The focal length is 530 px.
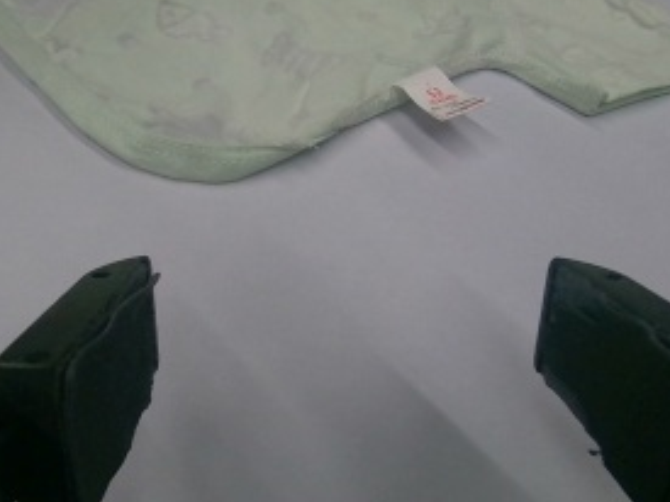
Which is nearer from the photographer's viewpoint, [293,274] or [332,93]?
[293,274]

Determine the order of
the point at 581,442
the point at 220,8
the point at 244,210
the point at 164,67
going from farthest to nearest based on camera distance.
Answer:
the point at 220,8 → the point at 164,67 → the point at 244,210 → the point at 581,442

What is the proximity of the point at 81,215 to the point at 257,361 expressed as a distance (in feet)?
0.207

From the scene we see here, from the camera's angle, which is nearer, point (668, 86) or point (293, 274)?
point (293, 274)

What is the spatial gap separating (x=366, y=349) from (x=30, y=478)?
7.9cm

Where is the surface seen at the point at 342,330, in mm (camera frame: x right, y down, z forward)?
(2, 19, 128)

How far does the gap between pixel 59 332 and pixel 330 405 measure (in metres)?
0.066

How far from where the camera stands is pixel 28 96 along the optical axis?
0.529 ft

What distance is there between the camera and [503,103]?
0.634 ft

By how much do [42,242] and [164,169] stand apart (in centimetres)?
3.8

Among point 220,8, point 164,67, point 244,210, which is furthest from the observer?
point 220,8

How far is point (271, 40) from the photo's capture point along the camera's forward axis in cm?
19.0

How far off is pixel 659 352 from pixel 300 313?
0.077 metres

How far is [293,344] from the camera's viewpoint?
4.86 inches

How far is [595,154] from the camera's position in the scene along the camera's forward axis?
0.603 feet

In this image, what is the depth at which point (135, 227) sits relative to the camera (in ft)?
0.449

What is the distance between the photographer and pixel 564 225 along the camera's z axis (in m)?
0.161

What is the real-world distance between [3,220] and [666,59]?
0.252 m

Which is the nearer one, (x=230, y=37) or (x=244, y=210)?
(x=244, y=210)

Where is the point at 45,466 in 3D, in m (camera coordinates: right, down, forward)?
(-0.034, 0.025, 0.060)

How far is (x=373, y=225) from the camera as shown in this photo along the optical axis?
0.149 meters

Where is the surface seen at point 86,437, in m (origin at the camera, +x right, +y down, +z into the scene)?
(-0.030, 0.023, 0.063)

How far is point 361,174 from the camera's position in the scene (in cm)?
16.1
